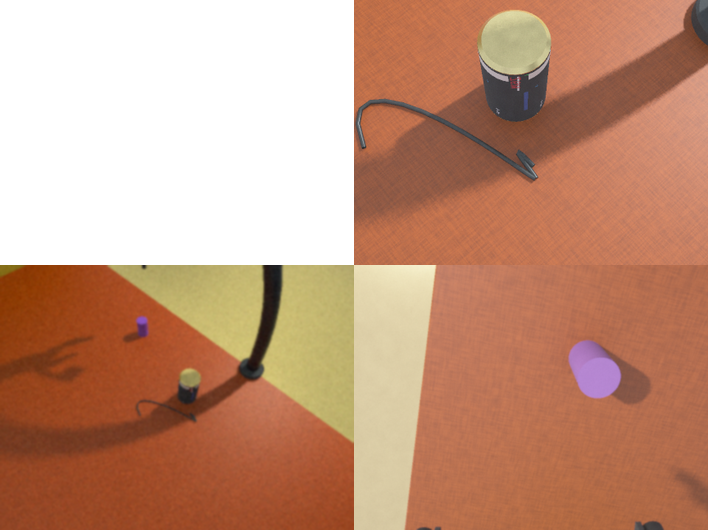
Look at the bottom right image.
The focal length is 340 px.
Q1. From this vantage point, how far off is the cylinder at <594, 370> in centimeters? Round it.
A1. 30

Q2. Which would the camera see as farther away: point <617, 481> or point <516, 363>?
A2. point <617, 481>

Q3. How far from the camera would you say point <690, 326> is in centimeters? Round it.
A3. 36

Q4. Given 20 cm, is point <469, 450> nearer the camera than that? (Y/N)
A4. N

Q5. Depth estimate for point <462, 373>, please. In centimeters, please. Round it.
A5. 37

